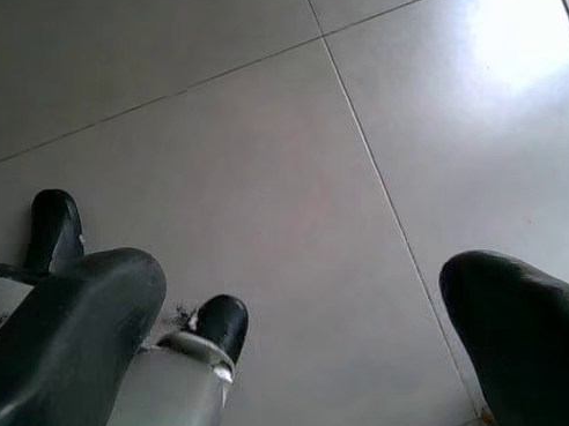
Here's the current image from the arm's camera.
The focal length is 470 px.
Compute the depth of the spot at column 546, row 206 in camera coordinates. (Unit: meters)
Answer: 0.684 meters
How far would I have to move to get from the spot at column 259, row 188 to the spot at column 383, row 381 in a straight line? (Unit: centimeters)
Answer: 32.2 centimeters
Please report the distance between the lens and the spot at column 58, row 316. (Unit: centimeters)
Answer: 6.3 centimeters
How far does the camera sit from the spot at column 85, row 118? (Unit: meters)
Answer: 0.639 meters
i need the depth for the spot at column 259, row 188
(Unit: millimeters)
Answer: 654 millimeters
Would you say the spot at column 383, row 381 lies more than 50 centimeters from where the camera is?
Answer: Yes
